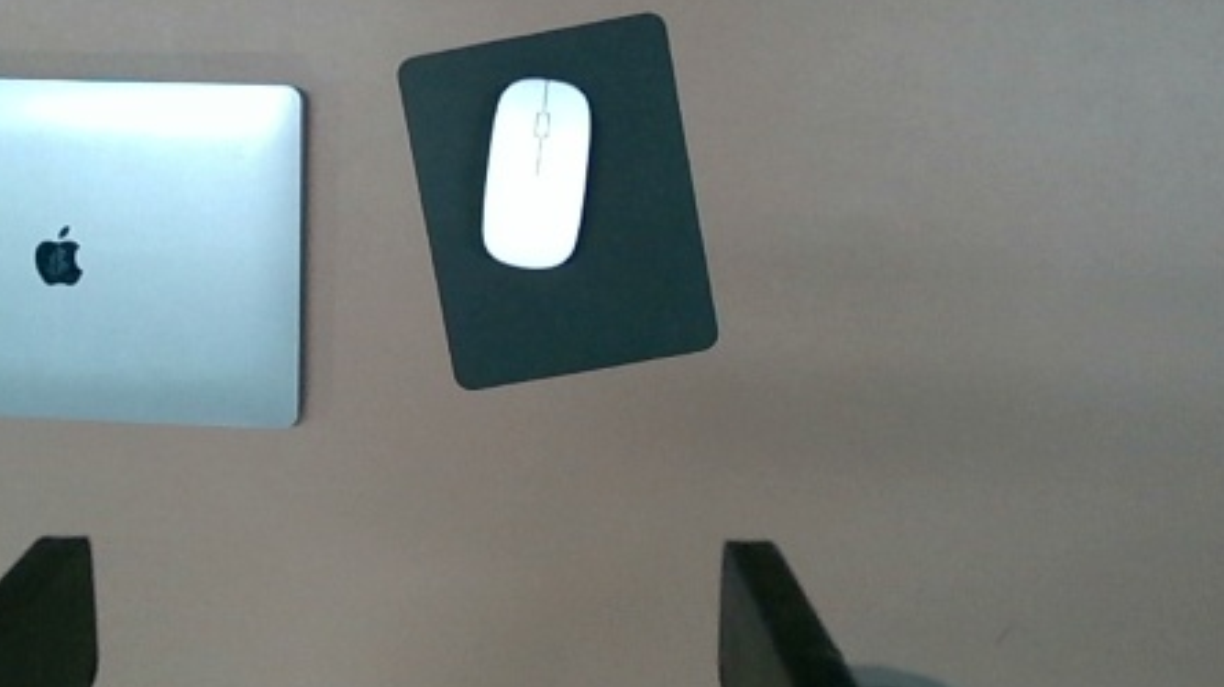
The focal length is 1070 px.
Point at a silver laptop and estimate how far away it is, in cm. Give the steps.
Pixel: (53, 248)
Edge pixels: (55, 415), (63, 79)
Span in pixels = √((63 − 55)² + (415 − 79)²) = 336 px
Actual span ≈ 20.9 cm
Depth = focal length × actual span ÷ span in pixels = 1070 × 20.9 ÷ 336 = 66.6 cm
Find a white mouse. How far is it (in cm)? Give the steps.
Pixel: (534, 182)
Edge pixels: (527, 269), (545, 80)
Span in pixels = √((545 − 527)² + (269 − 80)²) = 190 px
Actual span ≈ 11.2 cm
Depth = focal length × actual span ÷ span in pixels = 1070 × 11.2 ÷ 190 = 63.1 cm
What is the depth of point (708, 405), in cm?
65.6
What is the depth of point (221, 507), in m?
0.672
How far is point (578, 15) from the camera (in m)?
0.641
